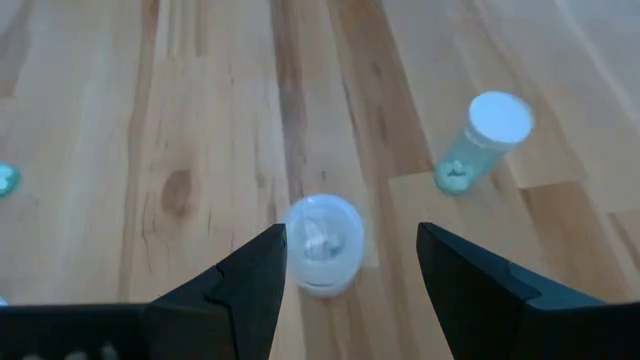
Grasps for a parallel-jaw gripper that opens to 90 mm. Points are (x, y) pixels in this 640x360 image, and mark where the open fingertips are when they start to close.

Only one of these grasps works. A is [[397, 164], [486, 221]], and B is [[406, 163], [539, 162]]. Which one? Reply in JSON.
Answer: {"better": "B", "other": "slips"}

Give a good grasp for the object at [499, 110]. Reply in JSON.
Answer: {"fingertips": [[431, 126], [514, 182]]}

